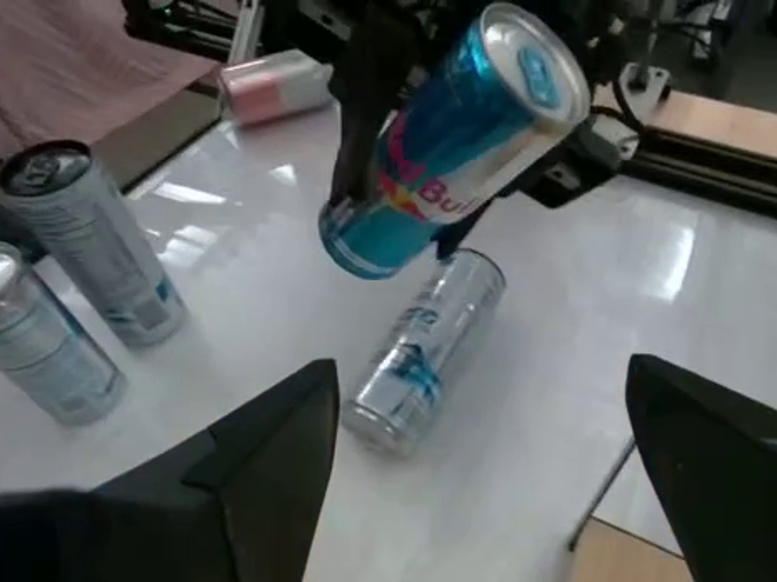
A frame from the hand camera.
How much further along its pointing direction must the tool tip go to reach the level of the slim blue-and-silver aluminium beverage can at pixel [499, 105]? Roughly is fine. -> 9 cm
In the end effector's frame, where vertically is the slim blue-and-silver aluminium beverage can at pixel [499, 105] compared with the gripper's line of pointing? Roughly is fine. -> up 5 cm
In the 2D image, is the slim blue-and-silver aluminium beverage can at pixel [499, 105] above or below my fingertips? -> above
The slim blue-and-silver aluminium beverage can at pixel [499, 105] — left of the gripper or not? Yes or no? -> no
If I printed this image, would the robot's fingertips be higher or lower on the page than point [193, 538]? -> higher
